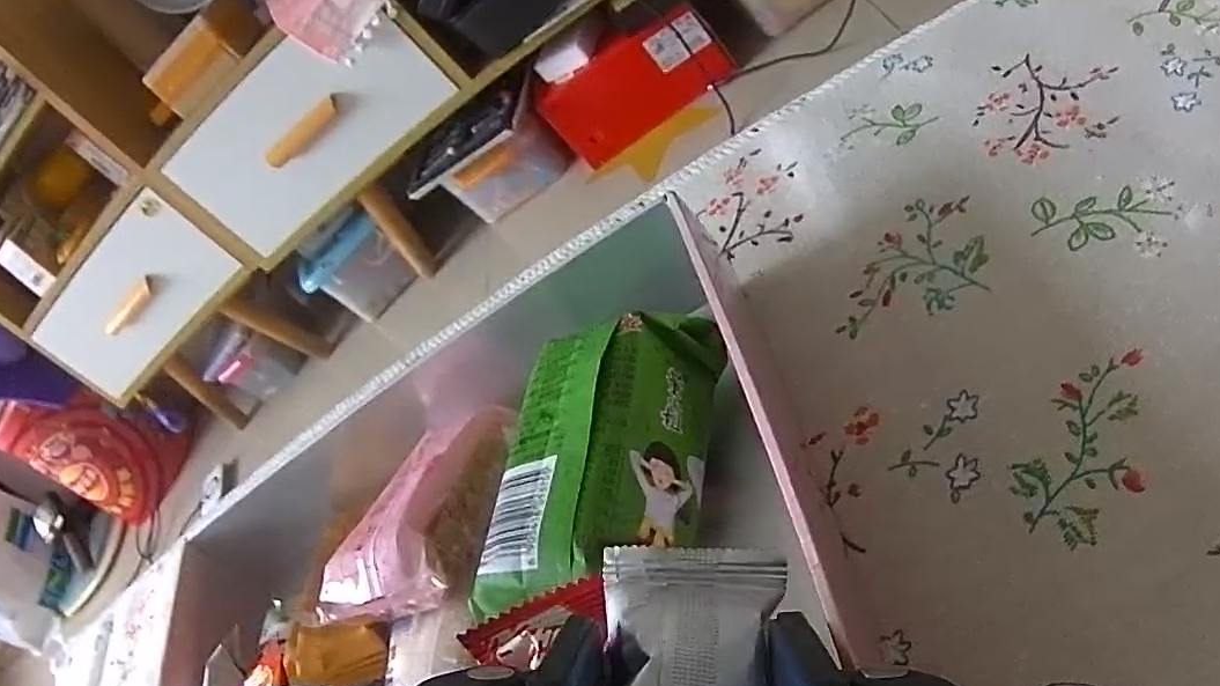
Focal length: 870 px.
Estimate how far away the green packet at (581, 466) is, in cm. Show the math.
Real span ~ 5.1 cm
Endpoints: (511, 449), (700, 496)
Span in pixels = sqrt((700 - 511)**2 + (496 - 449)**2) = 195 px
Distance = focal length * real span / span in pixels = 870 * 5.1 / 195 = 22.8 cm
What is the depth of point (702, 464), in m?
0.23
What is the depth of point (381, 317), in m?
1.19
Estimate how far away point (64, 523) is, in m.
1.38
